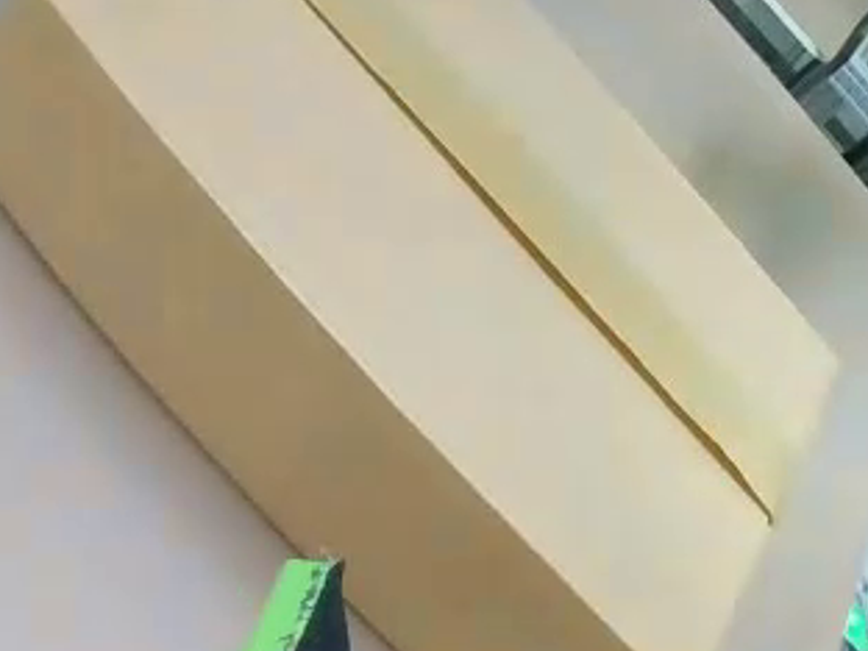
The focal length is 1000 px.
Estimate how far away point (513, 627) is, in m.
0.328
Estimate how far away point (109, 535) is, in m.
0.311
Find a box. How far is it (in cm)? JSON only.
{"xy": [332, 301], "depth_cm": 31.2}
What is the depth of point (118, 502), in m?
0.321
